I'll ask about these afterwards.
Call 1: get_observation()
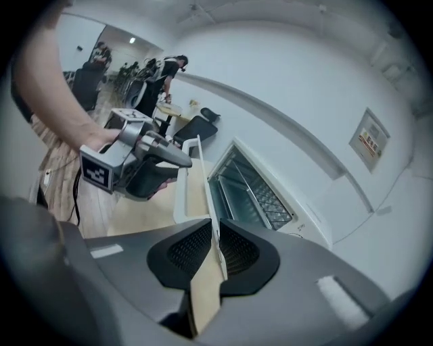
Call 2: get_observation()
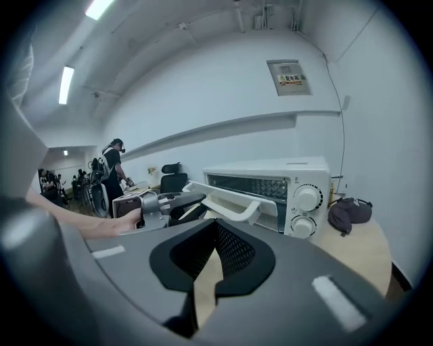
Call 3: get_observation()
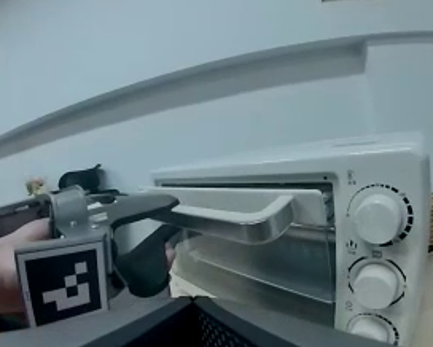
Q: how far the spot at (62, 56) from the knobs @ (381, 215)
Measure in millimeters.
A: 1710
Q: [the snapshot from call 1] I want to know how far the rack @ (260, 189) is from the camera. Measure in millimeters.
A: 476
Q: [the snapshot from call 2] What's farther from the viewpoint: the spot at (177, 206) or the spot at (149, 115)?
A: spot at (149, 115)
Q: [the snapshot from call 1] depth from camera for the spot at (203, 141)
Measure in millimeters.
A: 1528
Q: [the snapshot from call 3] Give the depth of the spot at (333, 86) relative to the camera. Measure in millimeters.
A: 1142
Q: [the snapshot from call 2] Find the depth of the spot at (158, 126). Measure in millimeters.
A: 1362
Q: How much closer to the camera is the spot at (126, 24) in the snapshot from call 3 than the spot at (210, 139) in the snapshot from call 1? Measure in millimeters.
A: 308
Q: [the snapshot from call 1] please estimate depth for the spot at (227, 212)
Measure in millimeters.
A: 361
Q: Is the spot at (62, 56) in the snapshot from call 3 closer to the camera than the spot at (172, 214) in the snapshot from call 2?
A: No
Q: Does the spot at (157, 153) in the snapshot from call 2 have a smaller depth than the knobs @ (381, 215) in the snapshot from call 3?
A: No
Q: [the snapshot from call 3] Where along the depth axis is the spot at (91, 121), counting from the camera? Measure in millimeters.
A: 1394
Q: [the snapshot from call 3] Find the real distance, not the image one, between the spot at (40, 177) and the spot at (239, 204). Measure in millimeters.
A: 1815
